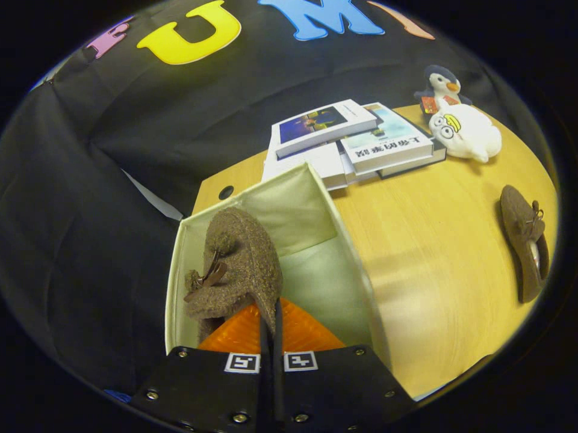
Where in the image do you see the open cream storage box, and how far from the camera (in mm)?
(302,210), 243 mm

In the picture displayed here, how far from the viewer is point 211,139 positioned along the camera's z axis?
2.052 feet

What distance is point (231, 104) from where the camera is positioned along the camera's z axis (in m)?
0.534

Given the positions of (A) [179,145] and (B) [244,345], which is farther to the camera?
(A) [179,145]

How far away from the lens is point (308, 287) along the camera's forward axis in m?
0.277

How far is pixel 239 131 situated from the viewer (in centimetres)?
61.7

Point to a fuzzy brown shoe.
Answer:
(236,264)

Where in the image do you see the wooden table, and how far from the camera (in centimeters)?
(435, 252), 22.9 centimeters

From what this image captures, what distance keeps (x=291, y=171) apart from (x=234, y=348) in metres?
0.183

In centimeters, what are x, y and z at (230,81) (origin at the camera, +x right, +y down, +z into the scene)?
(-16.8, -49.5, 46.3)

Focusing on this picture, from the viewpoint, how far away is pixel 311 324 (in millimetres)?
98

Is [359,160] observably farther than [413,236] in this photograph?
Yes

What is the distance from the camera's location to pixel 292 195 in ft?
0.731

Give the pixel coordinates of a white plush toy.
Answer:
(467,133)

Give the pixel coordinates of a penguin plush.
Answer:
(441,85)

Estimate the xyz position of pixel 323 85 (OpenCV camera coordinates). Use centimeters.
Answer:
(12.4, -48.7, 49.9)

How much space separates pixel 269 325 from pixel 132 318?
2.703 feet

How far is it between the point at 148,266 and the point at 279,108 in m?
0.870

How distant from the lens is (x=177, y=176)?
2.407 feet

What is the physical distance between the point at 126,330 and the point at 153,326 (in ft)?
0.478

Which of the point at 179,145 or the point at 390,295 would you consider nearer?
the point at 390,295

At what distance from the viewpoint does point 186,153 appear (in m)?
0.653
